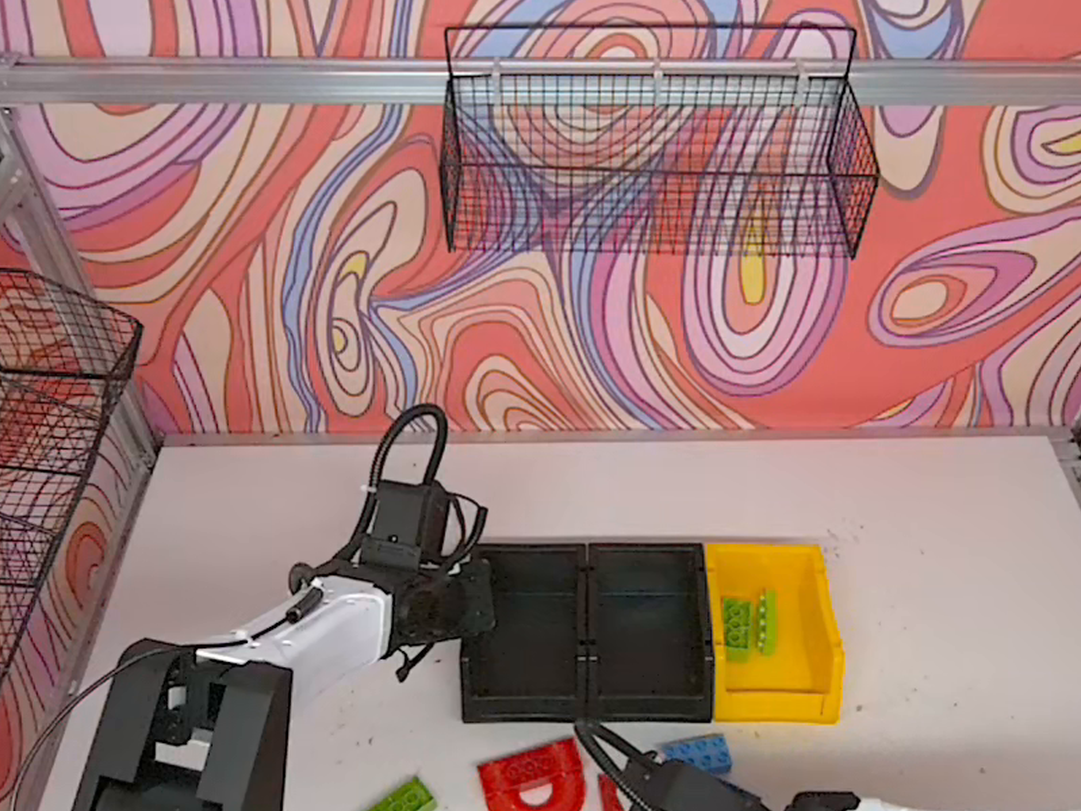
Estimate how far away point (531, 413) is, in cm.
126.8
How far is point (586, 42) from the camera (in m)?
0.927
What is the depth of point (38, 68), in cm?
91.0
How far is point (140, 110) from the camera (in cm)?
95.6
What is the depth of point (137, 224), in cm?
104.5
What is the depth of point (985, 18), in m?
0.913
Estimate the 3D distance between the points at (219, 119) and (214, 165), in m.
0.054
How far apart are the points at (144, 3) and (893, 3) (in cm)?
67.7
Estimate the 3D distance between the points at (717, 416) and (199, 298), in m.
0.636
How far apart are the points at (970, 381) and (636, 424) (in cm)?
42.3
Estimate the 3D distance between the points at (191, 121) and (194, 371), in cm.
32.5
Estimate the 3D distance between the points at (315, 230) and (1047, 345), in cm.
86.4
